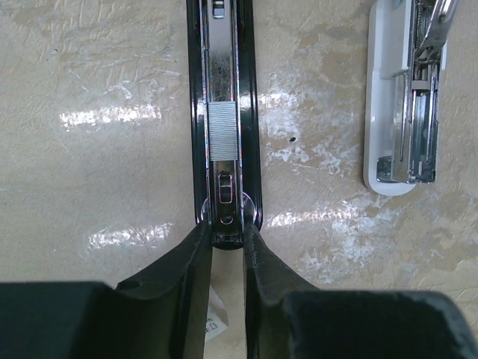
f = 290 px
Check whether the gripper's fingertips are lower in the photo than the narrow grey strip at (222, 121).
Yes.
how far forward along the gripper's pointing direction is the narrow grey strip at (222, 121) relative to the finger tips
Approx. 1.6 in.
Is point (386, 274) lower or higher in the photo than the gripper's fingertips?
Lower.
